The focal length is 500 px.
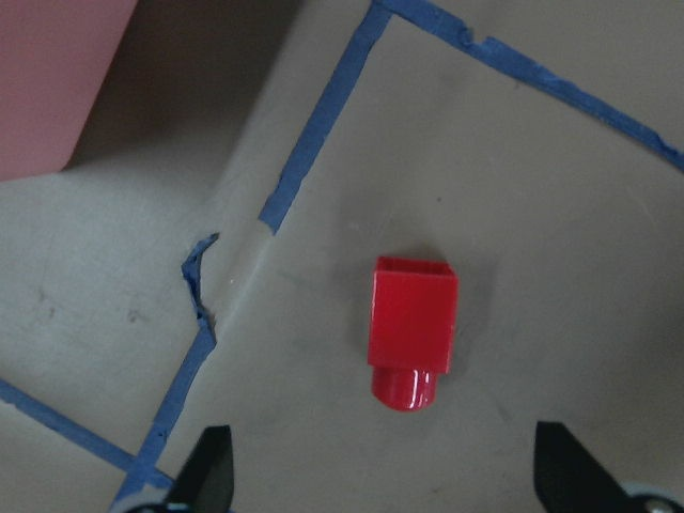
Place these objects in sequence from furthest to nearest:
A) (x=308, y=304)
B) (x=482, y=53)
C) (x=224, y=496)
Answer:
(x=308, y=304) > (x=482, y=53) > (x=224, y=496)

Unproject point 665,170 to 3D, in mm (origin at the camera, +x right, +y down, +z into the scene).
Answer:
(127, -34, 196)

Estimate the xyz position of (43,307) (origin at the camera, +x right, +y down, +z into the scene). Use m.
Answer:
(-0.140, 0.024, 0.230)

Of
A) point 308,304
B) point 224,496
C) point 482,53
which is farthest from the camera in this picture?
point 308,304

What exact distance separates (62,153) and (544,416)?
0.233 meters

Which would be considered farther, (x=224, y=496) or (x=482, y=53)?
(x=482, y=53)

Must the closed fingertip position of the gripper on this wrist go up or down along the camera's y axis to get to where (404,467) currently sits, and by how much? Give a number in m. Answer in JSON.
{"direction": "down", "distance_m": 0.039}

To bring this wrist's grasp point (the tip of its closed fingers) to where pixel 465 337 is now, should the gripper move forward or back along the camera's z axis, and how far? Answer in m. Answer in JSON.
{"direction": "forward", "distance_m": 0.054}

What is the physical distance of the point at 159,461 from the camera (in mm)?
238

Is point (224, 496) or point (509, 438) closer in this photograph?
point (224, 496)

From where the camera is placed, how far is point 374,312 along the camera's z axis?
184mm

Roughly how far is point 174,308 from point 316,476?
10.2cm

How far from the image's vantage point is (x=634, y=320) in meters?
0.207

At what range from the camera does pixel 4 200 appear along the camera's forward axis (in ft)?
0.732

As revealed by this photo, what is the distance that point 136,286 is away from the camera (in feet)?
0.736

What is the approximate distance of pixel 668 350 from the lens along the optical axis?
8.16 inches

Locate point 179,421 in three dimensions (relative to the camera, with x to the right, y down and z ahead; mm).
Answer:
(-78, 77, 233)

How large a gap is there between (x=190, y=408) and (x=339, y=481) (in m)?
0.077

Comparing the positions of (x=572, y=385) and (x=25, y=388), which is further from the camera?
(x=25, y=388)

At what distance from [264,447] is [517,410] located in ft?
0.380

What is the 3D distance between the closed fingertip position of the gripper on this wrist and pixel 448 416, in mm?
71

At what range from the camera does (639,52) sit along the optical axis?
0.623ft

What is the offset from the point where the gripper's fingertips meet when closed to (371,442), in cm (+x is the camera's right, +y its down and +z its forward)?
(0.1, 2.7, 6.6)

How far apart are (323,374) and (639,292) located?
138 millimetres

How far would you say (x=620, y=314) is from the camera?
0.207 meters

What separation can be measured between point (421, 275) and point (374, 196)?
1.78 inches

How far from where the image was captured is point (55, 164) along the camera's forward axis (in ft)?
0.668
